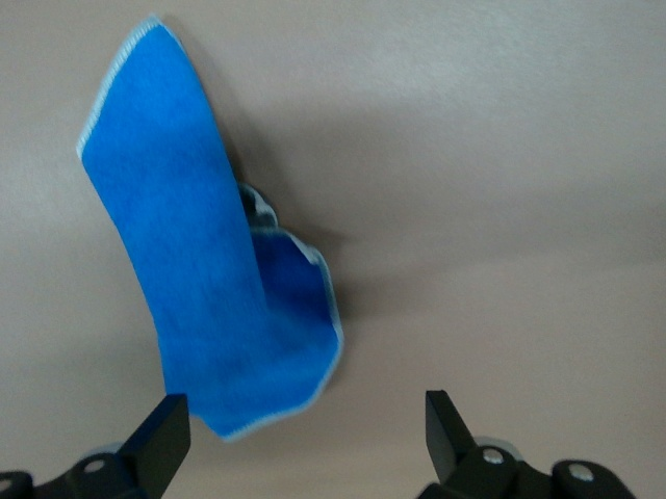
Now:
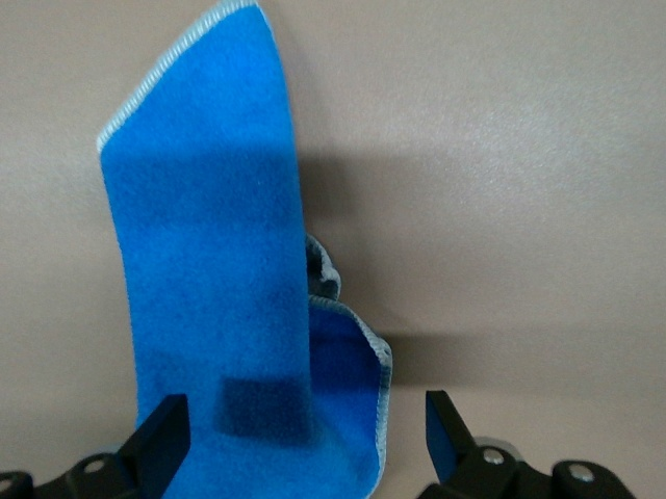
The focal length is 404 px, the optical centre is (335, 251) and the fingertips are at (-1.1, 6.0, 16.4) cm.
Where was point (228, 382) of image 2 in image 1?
[206, 293]
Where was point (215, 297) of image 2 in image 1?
[185, 240]
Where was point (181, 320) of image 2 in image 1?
[168, 263]
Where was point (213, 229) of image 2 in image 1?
[173, 194]
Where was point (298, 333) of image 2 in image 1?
[243, 250]
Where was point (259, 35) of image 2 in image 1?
[167, 48]
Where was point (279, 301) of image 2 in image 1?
[225, 233]
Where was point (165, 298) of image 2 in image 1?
[154, 251]
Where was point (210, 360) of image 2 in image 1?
[193, 283]
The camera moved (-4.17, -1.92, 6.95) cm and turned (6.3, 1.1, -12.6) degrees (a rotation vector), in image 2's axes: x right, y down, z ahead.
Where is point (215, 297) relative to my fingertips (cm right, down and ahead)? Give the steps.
In image 1: (185, 240)
Lens distortion: small
With the camera's turn undone = (185, 240) rotated by (-6.3, -1.1, 12.6) degrees = (178, 251)
Shift in y = 251 - 297 = -46 px
Pixels from centre = 251 - 251 = 0 px
Depth = (focal length * move down - pixels from centre * move ahead) / shift = (404 * (-1.92) - 0 * 6.95) / (-46) = (-775.68 - 0) / (-46) = -775.68 / (-46) = 16.9 cm
Right of the camera = (x - centre x) * depth / focal length = (215 - 335) * 16.9 / 404 = -5.0 cm
Down from the camera = (y - centre y) * depth / focal length = (297 - 251) * 16.9 / 404 = 1.9 cm
From the fingertips = (right, down, depth) - fingertips = (-5.0, 1.9, 16.9) - (-1.1, 6.0, 16.4) = (-3.9, -4.1, 0.5) cm
Would closing now pinch that exact spot? no
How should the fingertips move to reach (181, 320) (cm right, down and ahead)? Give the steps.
In image 1: (168, 263)
Lens distortion: small
With the camera's turn undone = (168, 263) rotated by (-6.3, -1.1, 12.6) degrees = (155, 269)
Shift in y = 269 - 320 = -51 px
Pixels from centre = 269 - 251 = 18 px
Depth = (focal length * move down - pixels from centre * move ahead) / shift = (404 * (-1.92) - 18 * 6.95) / (-51) = (-775.68 - 125.1) / (-51) = -900.78 / (-51) = 17.7 cm
Right of the camera = (x - centre x) * depth / focal length = (181 - 335) * 17.7 / 404 = -6.7 cm
Down from the camera = (y - centre y) * depth / focal length = (320 - 251) * 17.7 / 404 = 3.0 cm
From the fingertips = (right, down, depth) - fingertips = (-6.7, 3.0, 17.7) - (-1.1, 6.0, 16.4) = (-5.6, -3.0, 1.3) cm
Would closing now pinch that exact spot? no
